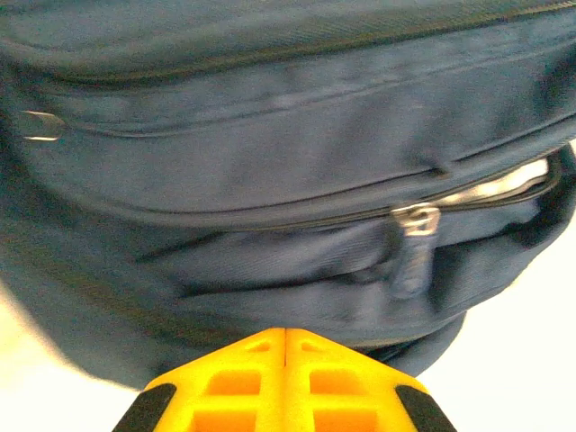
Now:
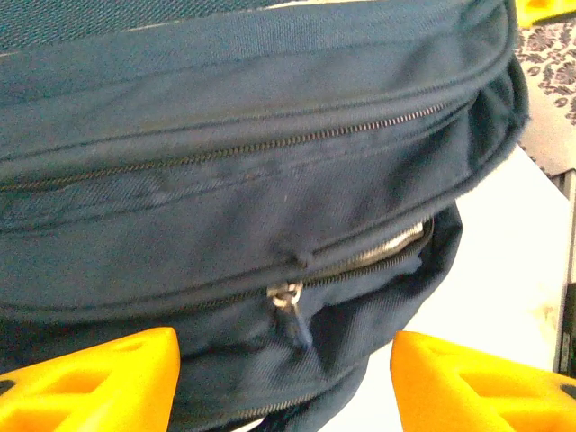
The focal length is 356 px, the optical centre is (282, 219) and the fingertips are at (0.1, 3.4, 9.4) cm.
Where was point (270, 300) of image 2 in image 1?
[392, 222]
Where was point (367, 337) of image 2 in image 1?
[478, 284]
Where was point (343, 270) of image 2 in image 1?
[466, 202]
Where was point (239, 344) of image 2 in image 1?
[347, 275]
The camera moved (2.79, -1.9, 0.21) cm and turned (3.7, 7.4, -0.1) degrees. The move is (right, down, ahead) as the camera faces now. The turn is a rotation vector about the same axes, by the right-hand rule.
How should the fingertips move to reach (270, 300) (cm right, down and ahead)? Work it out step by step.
Match in image 1: (392, 222)
Lens distortion: small
With the camera's turn undone = (392, 222) rotated by (-3.7, -7.4, 0.1) degrees = (343, 245)
Shift in x = 343 − 270 = 73 px
Pixels from centre = 343 − 282 = 61 px
Depth = (focal length × move right − pixels from centre × move ahead) / shift = (356 × 2.79 − 61 × 0.21) / 73 = (993.24 − 12.81) / 73 = 980.43 / 73 = 13.4 cm
Right of the camera = (x − centre x) × depth / focal length = (270 − 282) × 13.4 / 356 = -0.5 cm
Down from the camera = (y − centre y) × depth / focal length = (300 − 219) × 13.4 / 356 = 3.0 cm
Offset = (right, down, depth) − fingertips = (-0.5, 3.0, 13.4) − (0.1, 3.4, 9.4) = (-0.6, -0.4, 4.0) cm
Is that point where the fingertips would close? no
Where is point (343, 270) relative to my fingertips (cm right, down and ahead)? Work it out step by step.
Match in image 1: (466, 202)
Lens distortion: small
With the camera's turn undone = (466, 202) rotated by (-3.7, -7.4, 0.1) degrees = (411, 226)
Shift in x = 411 − 343 = 68 px
Pixels from centre = 411 − 282 = 129 px
Depth = (focal length × move right − pixels from centre × move ahead) / shift = (356 × 2.79 − 129 × 0.21) / 68 = (993.24 − 27.09) / 68 = 966.15 / 68 = 14.2 cm
Right of the camera = (x − centre x) × depth / focal length = (343 − 282) × 14.2 / 356 = 2.4 cm
Down from the camera = (y − centre y) × depth / focal length = (270 − 219) × 14.2 / 356 = 2.0 cm
Offset = (right, down, depth) − fingertips = (2.4, 2.0, 14.2) − (0.1, 3.4, 9.4) = (2.3, -1.4, 4.8) cm
Is that point where the fingertips would close? no
